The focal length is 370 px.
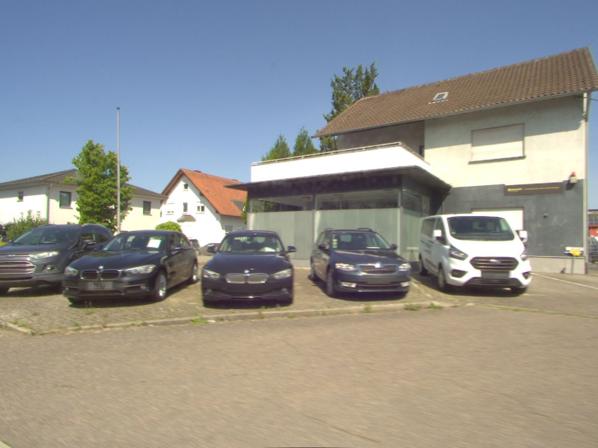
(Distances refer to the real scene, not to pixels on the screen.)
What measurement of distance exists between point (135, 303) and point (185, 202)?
41709 mm

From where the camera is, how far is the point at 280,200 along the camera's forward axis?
19204 mm

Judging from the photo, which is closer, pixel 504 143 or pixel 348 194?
pixel 504 143

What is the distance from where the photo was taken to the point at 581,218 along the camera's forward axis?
1338 centimetres

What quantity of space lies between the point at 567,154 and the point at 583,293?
6.67m

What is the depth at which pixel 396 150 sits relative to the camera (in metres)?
13.6

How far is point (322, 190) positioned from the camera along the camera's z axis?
15173 mm

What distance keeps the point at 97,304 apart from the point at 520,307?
8425 mm

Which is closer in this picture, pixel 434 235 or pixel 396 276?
pixel 396 276

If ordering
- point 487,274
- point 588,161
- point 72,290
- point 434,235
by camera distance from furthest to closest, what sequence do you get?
point 588,161 → point 434,235 → point 487,274 → point 72,290

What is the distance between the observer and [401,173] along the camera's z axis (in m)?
13.0

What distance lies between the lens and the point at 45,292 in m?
8.85

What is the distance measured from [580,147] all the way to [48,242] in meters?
17.4

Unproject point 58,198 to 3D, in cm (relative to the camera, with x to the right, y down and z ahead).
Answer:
(-1903, -195, 2942)

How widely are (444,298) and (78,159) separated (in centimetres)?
1687

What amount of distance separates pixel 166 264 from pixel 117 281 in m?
1.13

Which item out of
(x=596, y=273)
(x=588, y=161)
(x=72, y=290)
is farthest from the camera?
(x=596, y=273)

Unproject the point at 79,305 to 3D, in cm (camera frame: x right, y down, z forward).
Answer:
(-420, 151, 707)

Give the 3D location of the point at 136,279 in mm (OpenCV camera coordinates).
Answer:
(-2970, 975, 6769)

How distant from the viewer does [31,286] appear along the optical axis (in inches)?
313

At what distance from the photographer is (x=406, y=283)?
24.4 ft

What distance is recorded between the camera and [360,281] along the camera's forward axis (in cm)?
721

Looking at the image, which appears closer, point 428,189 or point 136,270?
point 136,270
